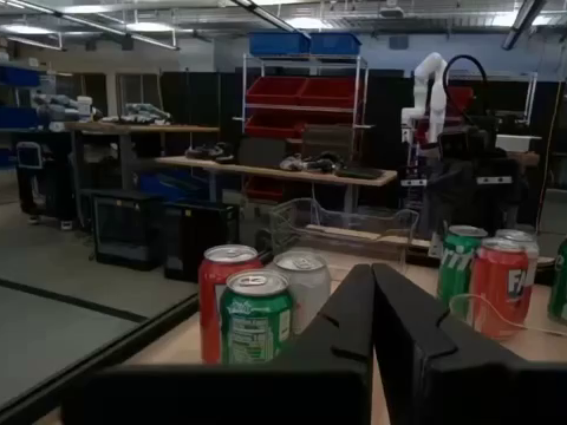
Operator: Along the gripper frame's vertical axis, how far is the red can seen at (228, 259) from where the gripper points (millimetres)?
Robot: 115 mm down.
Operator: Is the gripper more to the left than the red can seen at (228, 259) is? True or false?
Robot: False.
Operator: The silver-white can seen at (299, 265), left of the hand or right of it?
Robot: Left.
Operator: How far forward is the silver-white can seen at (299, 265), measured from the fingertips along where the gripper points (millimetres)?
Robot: ~245 mm.
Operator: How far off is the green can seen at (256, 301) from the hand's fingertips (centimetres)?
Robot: ~21.3 cm.
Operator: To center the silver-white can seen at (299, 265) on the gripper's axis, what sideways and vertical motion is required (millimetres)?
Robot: 44 mm to the left, then 120 mm down.
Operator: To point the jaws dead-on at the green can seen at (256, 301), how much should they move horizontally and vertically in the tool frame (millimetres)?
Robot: 71 mm to the left, then 113 mm down.
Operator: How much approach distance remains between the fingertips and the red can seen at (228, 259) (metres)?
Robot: ~0.247 m.
